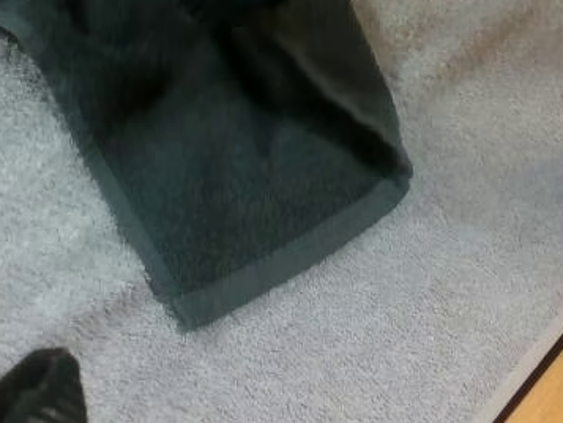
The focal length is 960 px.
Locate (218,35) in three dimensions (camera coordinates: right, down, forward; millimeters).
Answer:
(-30, -84, 459)

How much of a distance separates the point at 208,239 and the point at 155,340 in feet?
0.170

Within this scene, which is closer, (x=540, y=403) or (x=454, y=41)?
(x=540, y=403)

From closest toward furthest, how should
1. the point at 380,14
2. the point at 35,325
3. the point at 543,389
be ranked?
the point at 35,325 < the point at 543,389 < the point at 380,14

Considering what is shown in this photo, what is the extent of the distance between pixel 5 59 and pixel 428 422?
0.795 feet

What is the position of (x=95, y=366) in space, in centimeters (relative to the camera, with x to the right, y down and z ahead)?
(-7.1, 5.9, 37.4)

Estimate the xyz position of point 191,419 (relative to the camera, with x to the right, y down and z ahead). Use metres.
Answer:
(-0.034, 0.080, 0.375)

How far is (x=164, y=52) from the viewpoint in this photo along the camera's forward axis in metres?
0.448

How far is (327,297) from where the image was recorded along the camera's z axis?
41.8 cm

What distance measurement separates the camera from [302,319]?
1.341ft

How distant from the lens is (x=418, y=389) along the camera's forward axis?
40.9 cm

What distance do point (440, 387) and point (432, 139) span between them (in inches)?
5.06

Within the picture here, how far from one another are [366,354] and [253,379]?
5.2 cm

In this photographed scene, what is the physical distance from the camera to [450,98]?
494mm

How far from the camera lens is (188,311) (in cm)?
39.6

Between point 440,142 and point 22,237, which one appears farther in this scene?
point 440,142

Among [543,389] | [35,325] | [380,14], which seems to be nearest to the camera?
[35,325]

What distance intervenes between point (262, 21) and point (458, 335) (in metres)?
0.175

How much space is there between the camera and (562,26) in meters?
0.545

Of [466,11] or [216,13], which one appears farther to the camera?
[466,11]

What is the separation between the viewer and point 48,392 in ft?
0.302

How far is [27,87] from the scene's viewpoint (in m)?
0.426

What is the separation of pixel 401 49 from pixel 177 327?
0.201 metres
